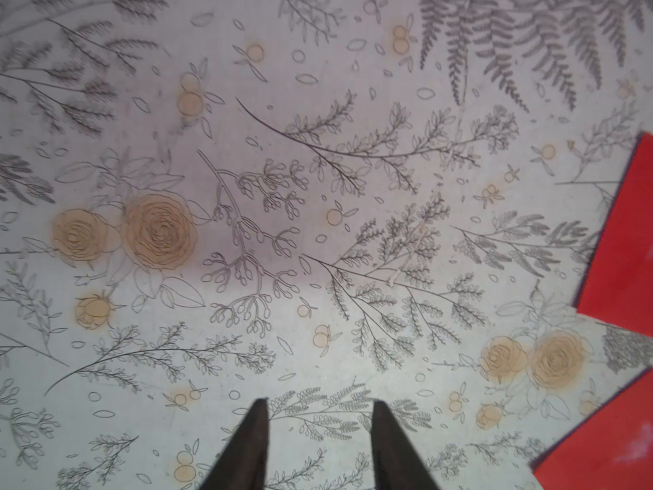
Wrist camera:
Q: Point (645,85) — depth?
A: about 152 millimetres
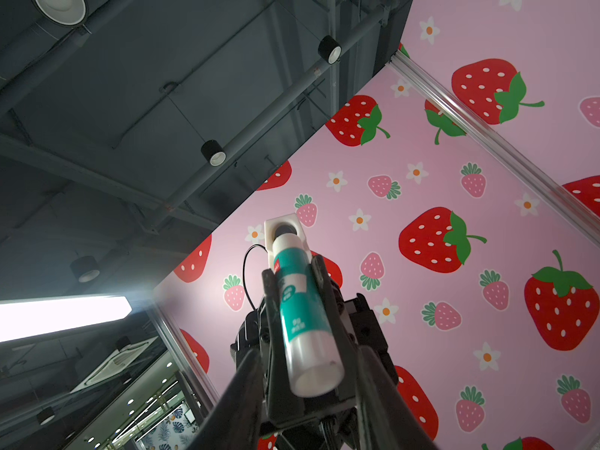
Q: Point (539,369) — depth?
A: about 584 millimetres
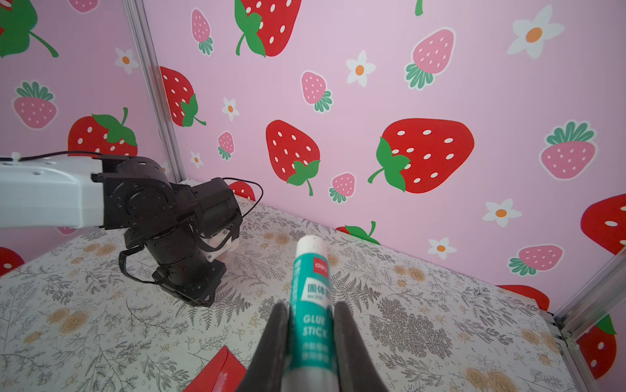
Q: Point (81,296) — depth?
A: about 439 millimetres
